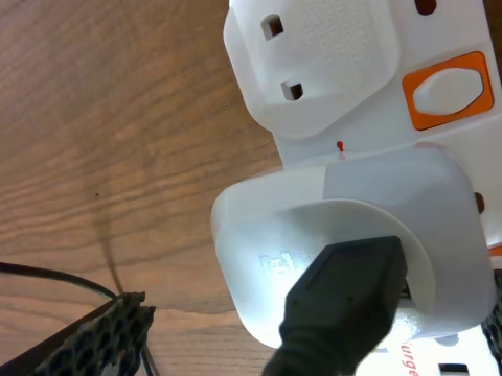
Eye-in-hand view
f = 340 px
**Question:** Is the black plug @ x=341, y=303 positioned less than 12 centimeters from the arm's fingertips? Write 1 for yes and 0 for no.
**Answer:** 1

